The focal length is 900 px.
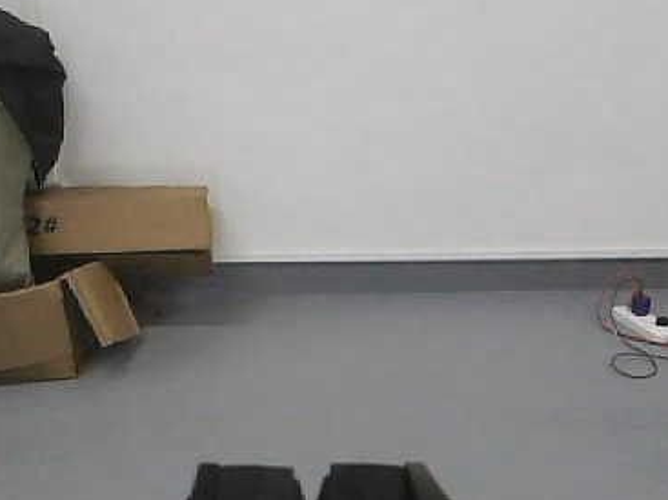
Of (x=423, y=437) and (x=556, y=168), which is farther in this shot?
(x=556, y=168)

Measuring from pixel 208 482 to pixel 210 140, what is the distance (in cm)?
249.8

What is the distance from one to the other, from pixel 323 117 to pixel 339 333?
0.614 metres

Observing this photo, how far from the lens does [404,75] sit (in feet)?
8.326

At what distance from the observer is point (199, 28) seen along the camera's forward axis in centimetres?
246.6

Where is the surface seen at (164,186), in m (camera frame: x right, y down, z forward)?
(-0.479, -0.181, 2.562)

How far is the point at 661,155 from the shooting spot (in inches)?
104.74

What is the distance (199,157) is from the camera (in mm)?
2586

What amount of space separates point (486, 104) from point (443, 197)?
29.0 centimetres

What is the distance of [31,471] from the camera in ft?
5.852

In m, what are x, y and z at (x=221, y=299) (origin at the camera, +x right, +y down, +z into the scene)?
(-0.337, 0.147, 2.693)

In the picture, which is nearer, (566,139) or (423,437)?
(423,437)

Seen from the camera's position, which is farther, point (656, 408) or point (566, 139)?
point (566, 139)

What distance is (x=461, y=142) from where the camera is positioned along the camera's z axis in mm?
2614

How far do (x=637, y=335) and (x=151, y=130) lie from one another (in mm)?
1449

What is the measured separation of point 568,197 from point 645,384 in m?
0.688

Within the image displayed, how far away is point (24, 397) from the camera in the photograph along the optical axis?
6.846 feet

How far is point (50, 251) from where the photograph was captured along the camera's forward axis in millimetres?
2300

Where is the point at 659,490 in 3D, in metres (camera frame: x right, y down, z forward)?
(0.631, 0.467, 1.764)

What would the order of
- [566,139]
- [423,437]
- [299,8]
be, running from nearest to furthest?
1. [423,437]
2. [299,8]
3. [566,139]

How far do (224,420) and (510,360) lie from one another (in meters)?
0.768

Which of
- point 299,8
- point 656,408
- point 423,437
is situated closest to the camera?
point 423,437

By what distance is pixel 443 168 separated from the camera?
8.649 ft
